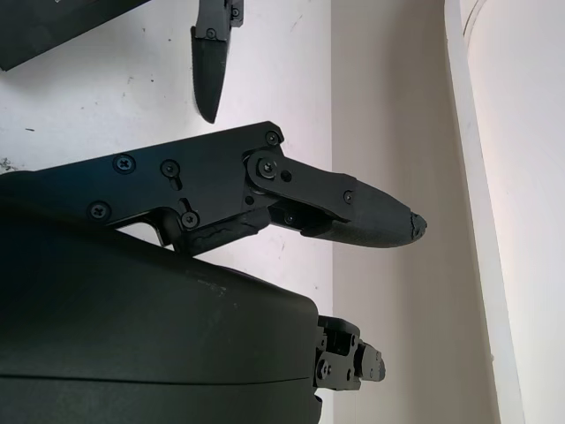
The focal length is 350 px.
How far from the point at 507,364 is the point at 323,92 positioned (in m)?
0.553

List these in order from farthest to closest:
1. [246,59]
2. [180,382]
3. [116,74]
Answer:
[246,59]
[116,74]
[180,382]

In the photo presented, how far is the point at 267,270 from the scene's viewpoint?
1.384ft

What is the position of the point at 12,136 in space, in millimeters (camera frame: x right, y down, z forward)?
(-147, -40, 182)

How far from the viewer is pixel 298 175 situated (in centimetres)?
9.4

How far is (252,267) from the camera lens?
1.285 ft

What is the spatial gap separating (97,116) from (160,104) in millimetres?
62

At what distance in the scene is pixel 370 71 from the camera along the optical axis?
0.884 meters

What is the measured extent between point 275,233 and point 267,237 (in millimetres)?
22

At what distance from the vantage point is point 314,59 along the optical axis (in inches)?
24.81

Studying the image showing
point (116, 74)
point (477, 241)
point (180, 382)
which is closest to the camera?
point (180, 382)

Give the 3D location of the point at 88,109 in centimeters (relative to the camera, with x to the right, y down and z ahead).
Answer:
(-13.1, -6.7, 22.3)

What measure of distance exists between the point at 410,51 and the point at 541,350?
0.700m

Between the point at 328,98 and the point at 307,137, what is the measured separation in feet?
0.551

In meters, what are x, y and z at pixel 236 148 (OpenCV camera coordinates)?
(-0.013, -0.016, 0.087)

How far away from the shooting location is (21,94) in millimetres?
187

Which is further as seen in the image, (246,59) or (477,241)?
(477,241)

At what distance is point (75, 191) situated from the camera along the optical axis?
6.6 cm

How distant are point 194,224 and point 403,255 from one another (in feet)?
2.311

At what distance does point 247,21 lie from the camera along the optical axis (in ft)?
1.364

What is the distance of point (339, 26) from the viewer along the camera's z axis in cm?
92.5

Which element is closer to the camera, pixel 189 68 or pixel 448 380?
pixel 189 68
